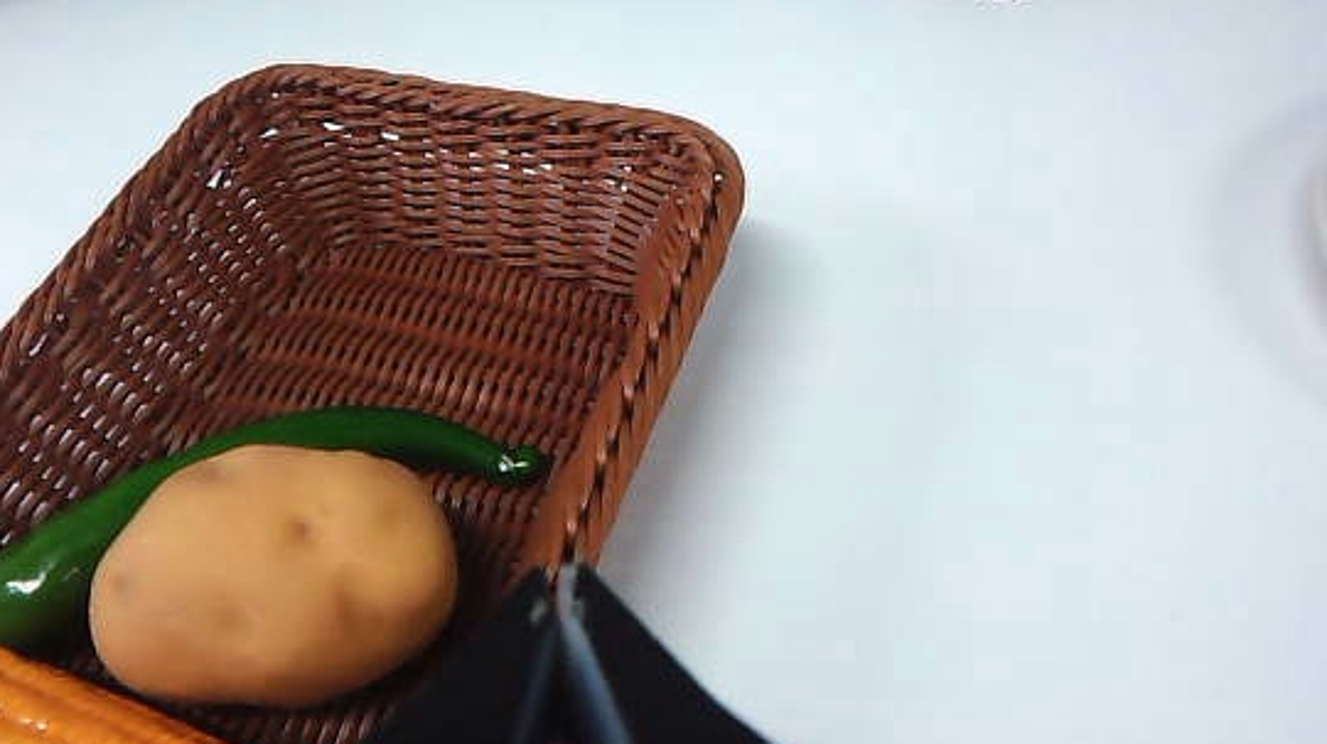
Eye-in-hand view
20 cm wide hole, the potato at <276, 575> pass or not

Yep.

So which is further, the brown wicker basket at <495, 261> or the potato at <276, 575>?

brown wicker basket

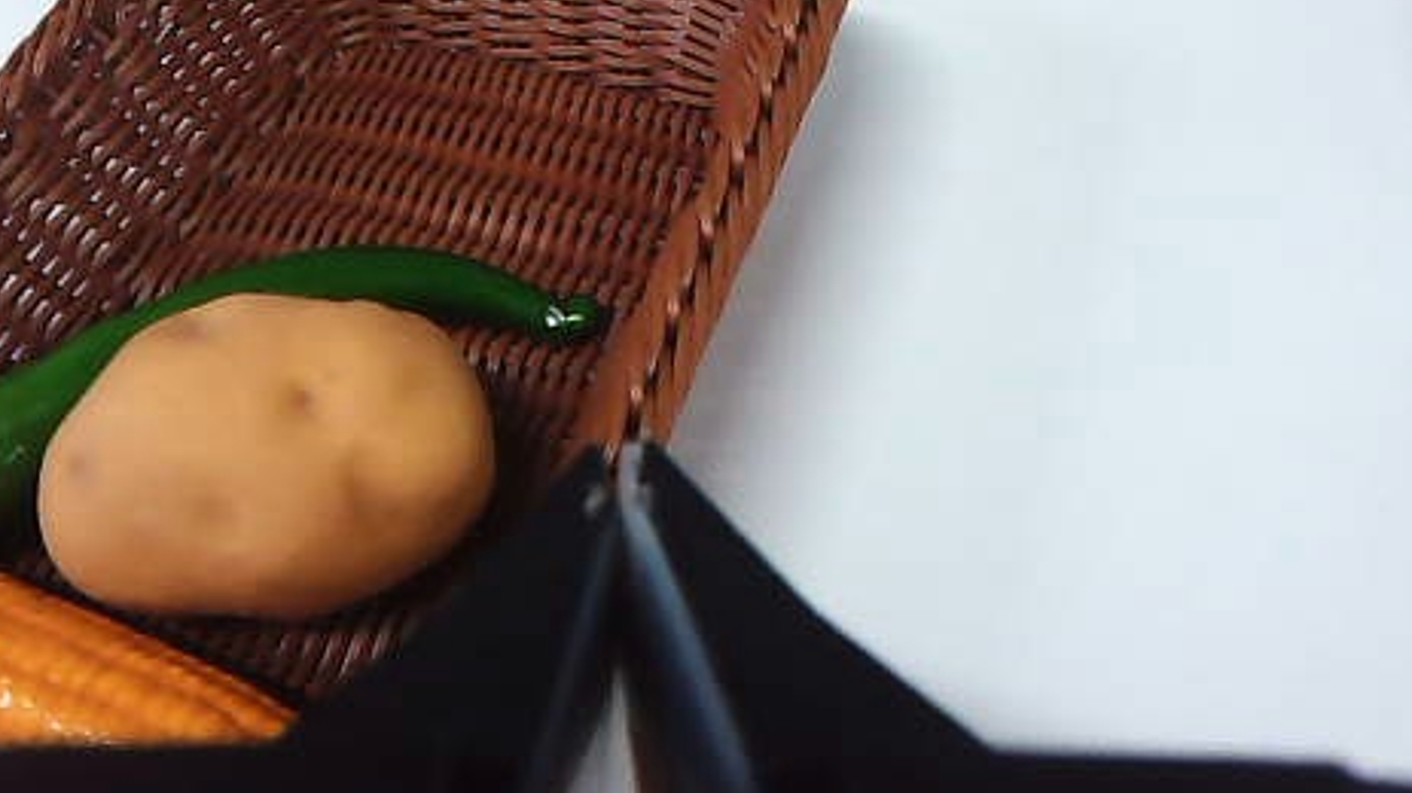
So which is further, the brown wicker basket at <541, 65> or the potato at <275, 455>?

brown wicker basket

